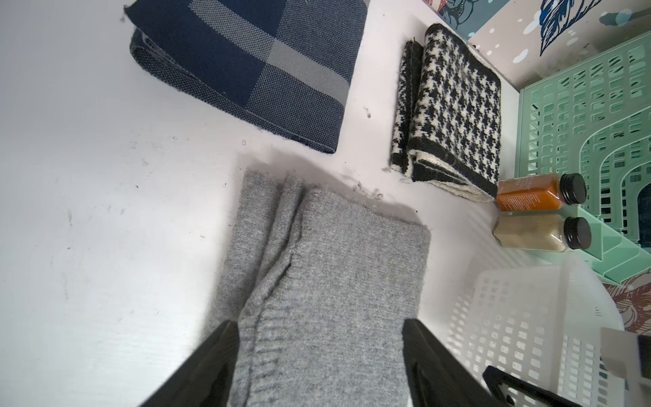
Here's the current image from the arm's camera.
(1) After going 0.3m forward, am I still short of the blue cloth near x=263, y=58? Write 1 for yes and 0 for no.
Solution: 0
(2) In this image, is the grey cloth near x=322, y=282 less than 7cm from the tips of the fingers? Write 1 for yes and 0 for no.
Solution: 0
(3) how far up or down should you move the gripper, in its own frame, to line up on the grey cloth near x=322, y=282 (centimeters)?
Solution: 7.6cm down.
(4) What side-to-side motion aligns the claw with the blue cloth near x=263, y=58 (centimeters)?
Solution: 6.3cm to the left.
